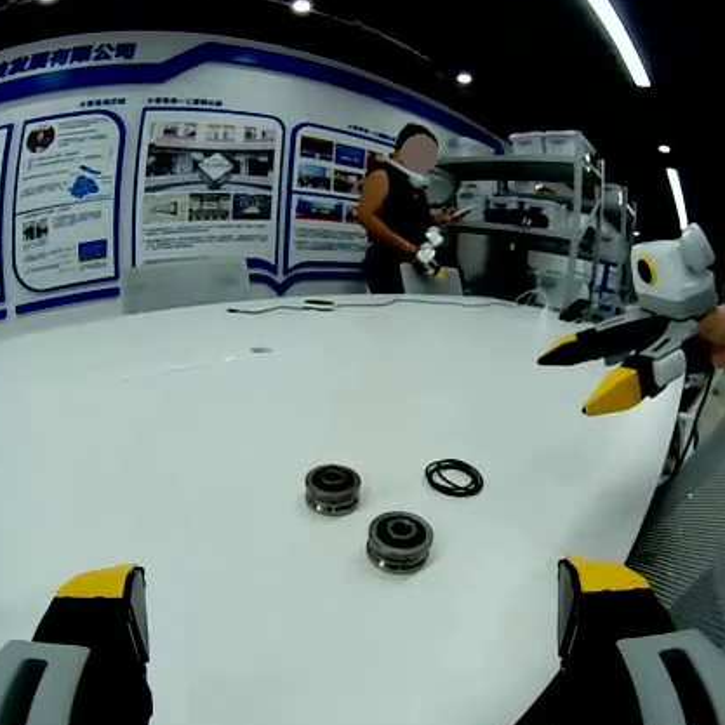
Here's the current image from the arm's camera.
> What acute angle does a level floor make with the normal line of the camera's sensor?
About 17°.
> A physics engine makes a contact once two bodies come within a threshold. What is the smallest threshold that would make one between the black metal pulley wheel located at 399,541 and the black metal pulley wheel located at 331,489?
About 32 millimeters.
